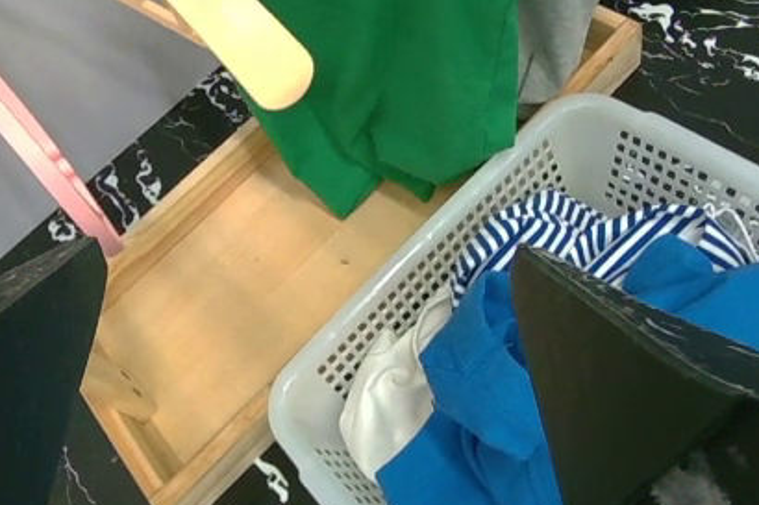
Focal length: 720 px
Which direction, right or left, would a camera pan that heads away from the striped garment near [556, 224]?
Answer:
left
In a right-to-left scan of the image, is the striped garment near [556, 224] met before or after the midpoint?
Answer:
before
